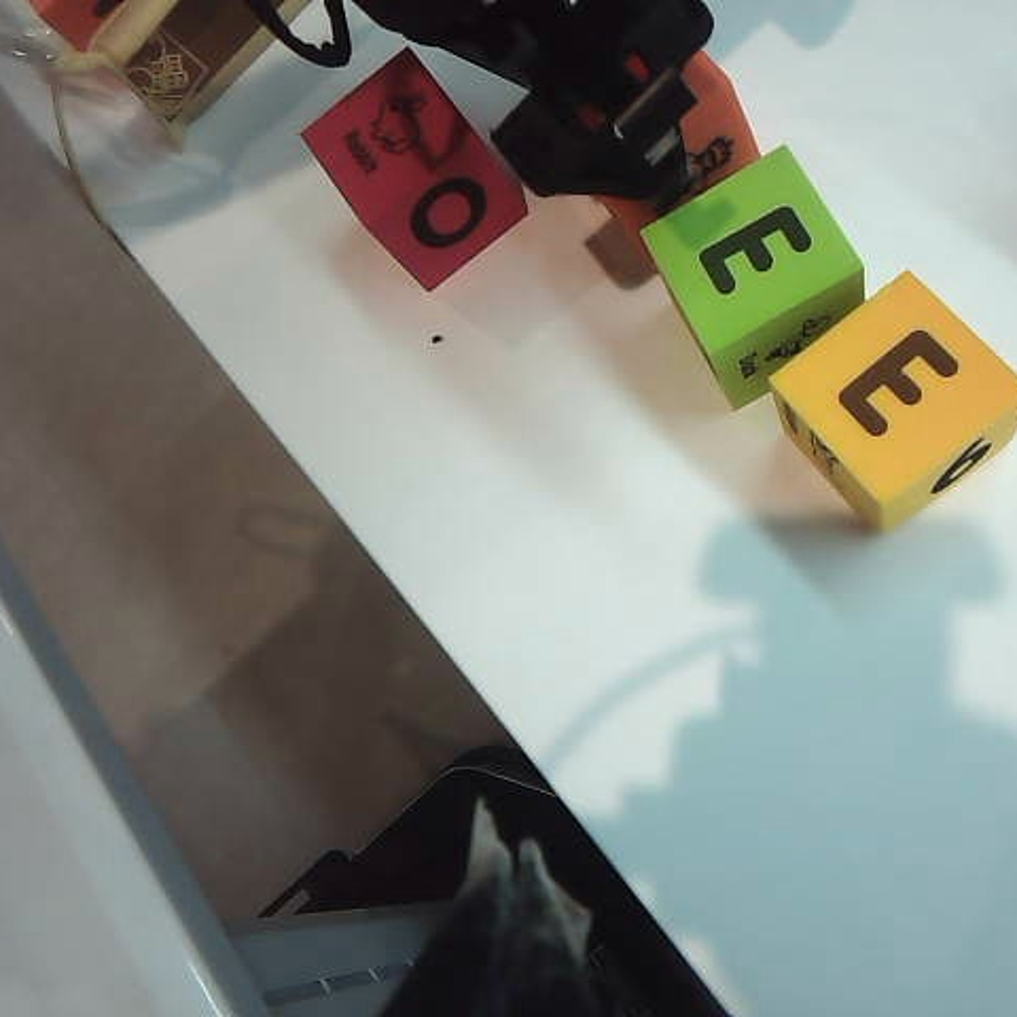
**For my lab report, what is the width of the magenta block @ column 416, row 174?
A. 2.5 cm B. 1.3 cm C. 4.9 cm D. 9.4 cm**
C

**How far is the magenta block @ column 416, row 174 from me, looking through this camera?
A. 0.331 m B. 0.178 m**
A

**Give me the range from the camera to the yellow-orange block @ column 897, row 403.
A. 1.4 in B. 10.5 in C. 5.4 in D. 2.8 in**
B

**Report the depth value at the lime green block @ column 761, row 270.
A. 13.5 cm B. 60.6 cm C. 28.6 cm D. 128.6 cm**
C

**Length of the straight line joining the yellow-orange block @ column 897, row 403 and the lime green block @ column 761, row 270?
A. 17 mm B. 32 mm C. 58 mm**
C

